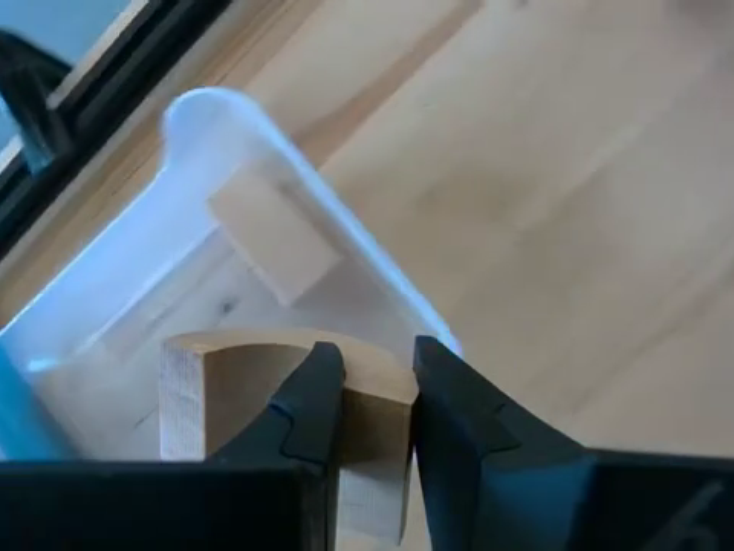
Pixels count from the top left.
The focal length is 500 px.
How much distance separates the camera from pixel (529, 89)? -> 22.6cm.
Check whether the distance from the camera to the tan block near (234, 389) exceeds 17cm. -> No.
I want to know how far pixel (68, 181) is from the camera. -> 25.8cm.
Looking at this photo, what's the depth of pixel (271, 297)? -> 24.0cm.
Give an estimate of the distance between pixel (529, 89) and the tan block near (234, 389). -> 19.1cm.
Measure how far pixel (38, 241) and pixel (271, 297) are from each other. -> 14.0cm.
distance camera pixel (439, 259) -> 22.9cm.
